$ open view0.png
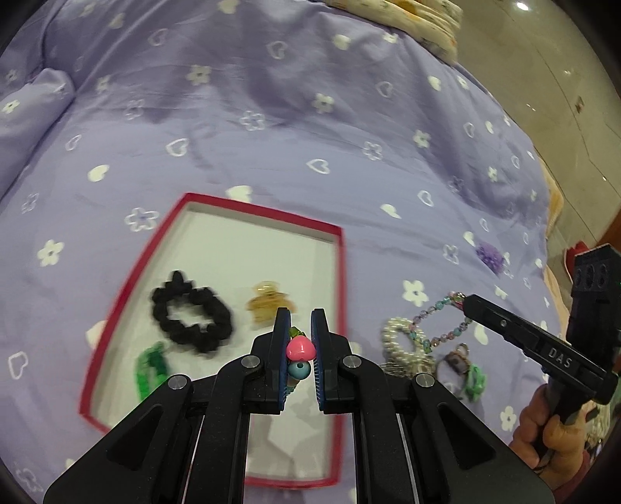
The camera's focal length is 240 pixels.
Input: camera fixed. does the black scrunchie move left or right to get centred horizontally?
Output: Right
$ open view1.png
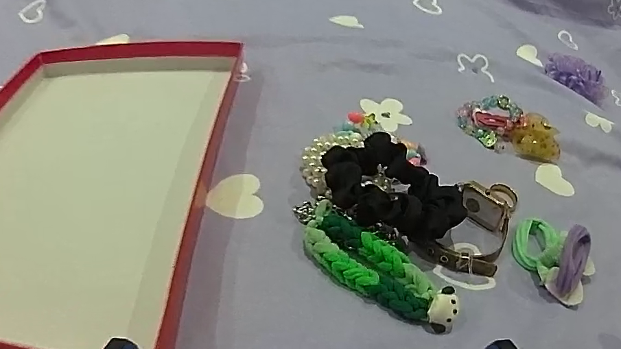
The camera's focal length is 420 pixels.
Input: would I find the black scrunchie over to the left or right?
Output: Right
